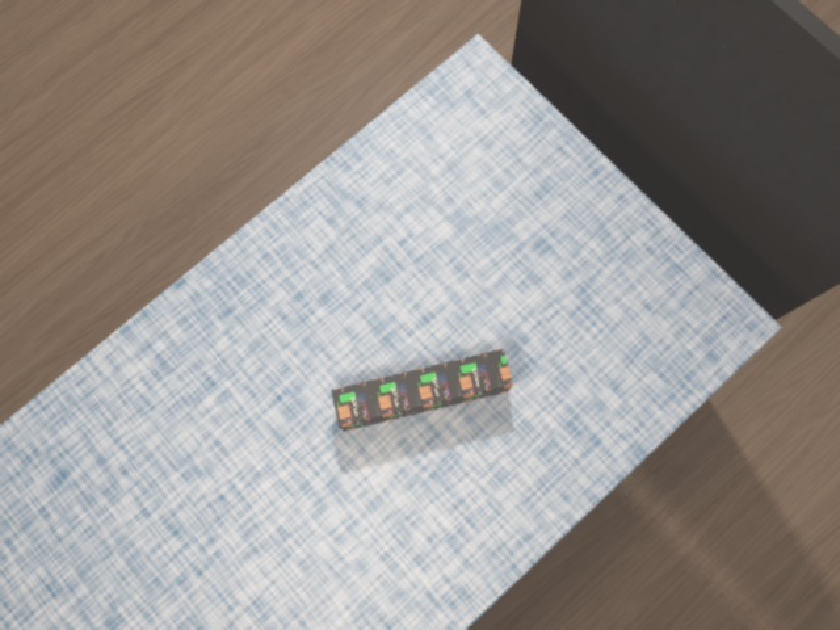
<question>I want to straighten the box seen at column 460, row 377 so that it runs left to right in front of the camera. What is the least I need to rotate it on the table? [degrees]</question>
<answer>13</answer>
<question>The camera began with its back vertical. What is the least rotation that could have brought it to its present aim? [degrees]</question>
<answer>76</answer>
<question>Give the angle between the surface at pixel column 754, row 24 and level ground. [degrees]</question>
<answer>90</answer>
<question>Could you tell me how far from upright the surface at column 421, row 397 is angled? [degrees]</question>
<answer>90</answer>
